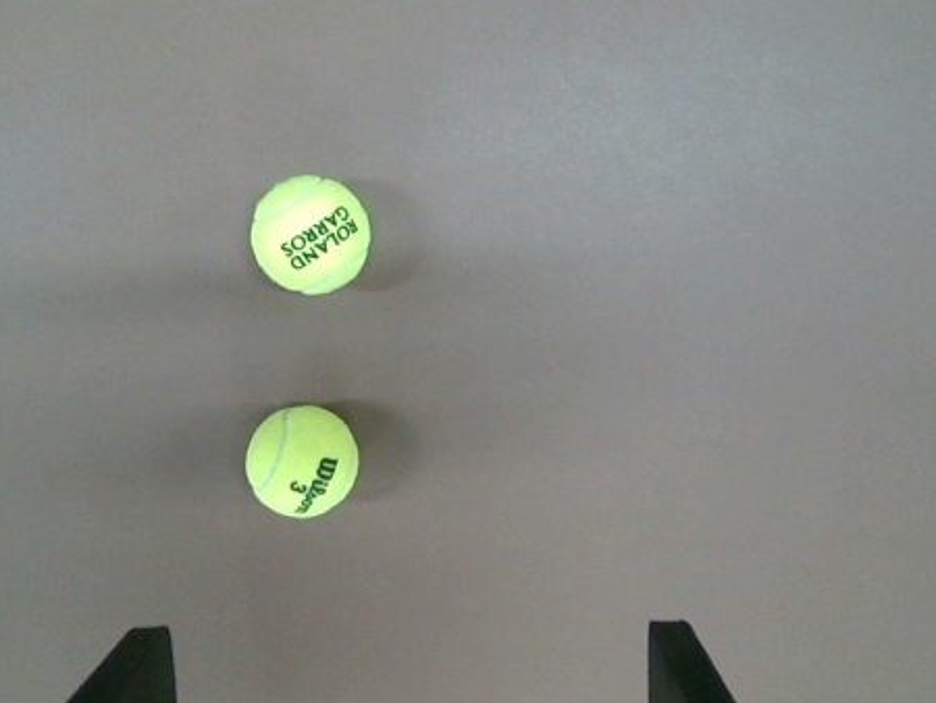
### How far am I from the yellow-green tennis ball near (308, 225), measured at the fingertips in m?
0.312 m.

